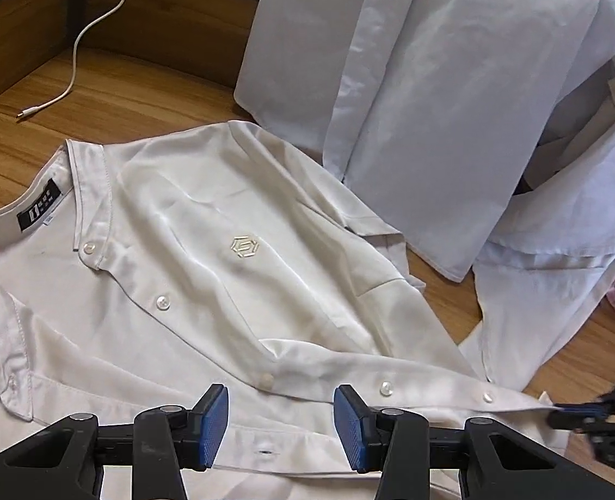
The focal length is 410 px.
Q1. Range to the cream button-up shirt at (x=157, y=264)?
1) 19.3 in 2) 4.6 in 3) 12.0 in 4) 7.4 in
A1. 3) 12.0 in

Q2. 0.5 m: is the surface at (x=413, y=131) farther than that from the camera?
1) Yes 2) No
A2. 2) No

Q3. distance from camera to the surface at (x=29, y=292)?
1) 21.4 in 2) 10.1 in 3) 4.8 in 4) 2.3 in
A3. 2) 10.1 in

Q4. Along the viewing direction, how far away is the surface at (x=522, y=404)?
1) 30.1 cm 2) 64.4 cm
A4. 1) 30.1 cm

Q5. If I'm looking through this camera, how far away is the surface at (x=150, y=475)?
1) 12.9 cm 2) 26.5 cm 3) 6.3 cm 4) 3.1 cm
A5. 3) 6.3 cm

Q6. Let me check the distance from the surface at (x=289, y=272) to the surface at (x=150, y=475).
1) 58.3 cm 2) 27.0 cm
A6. 2) 27.0 cm

